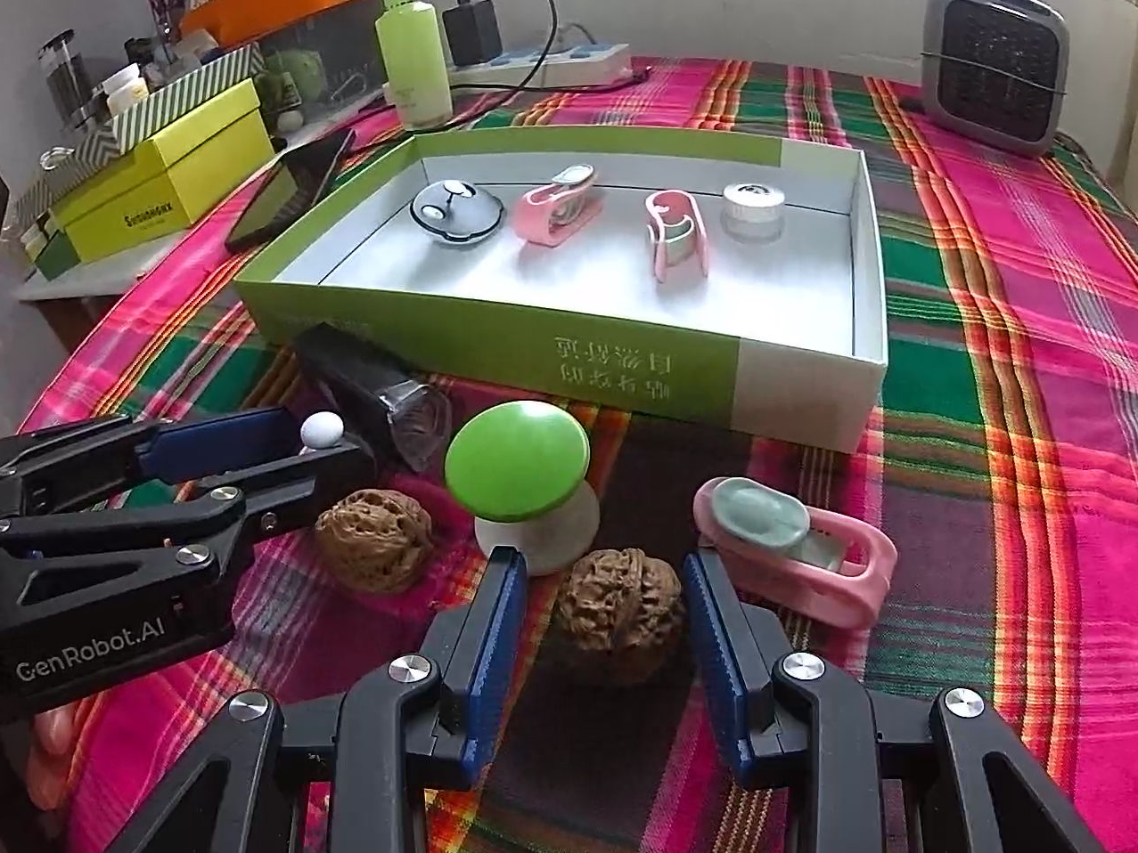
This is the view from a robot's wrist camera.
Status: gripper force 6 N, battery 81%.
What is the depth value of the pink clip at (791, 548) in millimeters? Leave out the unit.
110
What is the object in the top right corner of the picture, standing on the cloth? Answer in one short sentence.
It is a grey device with a dark grille on its front, like a small heater.
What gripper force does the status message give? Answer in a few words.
A force of 6 N
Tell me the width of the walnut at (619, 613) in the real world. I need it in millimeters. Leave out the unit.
27
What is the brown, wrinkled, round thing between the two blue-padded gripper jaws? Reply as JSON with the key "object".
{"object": "walnut"}
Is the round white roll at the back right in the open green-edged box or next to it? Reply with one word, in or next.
In
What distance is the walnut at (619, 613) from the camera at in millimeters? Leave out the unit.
105
